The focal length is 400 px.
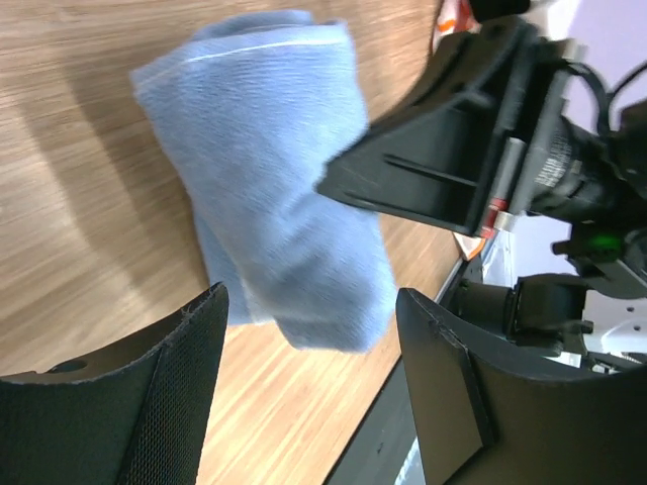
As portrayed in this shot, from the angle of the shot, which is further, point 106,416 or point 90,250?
point 90,250

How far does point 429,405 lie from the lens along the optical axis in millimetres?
108

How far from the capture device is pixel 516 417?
2.44 inches

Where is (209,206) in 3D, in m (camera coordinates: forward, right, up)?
(0.160, -0.046, 0.015)

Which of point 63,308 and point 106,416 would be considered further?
point 63,308

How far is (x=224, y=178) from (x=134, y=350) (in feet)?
0.266

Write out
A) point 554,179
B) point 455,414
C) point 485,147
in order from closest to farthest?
point 455,414
point 485,147
point 554,179

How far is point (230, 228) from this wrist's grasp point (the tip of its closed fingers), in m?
0.045

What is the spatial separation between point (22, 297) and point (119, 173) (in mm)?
58

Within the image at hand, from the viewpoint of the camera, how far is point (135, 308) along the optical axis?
17.1cm

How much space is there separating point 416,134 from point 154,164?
0.386 feet

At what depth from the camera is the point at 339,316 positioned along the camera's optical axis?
17.0 cm

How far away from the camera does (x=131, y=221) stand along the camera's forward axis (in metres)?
0.167

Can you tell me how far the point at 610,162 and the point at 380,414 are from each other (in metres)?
0.277

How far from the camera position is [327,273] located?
6.62 inches

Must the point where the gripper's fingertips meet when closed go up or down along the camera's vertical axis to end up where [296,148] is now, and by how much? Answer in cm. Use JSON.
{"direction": "up", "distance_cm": 5.5}

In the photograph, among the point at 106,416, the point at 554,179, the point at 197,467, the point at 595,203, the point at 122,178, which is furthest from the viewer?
the point at 595,203

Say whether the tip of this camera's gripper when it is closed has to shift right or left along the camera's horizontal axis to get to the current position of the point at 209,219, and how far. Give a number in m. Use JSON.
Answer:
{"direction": "left", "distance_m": 0.045}

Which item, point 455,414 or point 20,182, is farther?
point 20,182

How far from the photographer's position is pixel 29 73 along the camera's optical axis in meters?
0.134

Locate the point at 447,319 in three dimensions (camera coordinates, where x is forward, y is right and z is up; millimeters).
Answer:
(106, 33, -20)

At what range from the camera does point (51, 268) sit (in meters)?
0.143

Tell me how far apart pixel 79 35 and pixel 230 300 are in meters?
0.125

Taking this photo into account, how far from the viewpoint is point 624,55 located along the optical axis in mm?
523

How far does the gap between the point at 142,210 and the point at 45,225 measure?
0.122 ft

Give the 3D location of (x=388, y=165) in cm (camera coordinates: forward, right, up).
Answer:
(18.0, 2.9, 3.6)

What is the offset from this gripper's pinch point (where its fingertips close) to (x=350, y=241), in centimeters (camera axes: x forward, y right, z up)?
(2.2, 1.4, 1.9)
